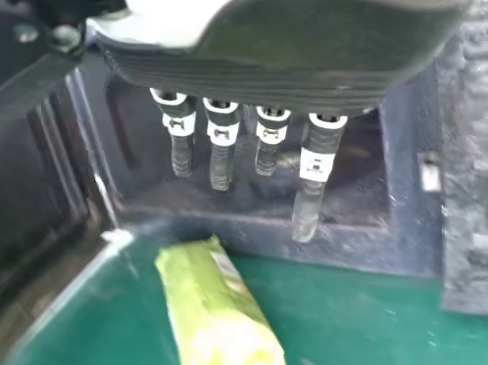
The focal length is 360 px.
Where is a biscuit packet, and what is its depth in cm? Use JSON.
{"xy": [215, 316], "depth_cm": 18.5}
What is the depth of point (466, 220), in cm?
15.8
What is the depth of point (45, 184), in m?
0.30
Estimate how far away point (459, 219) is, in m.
0.16
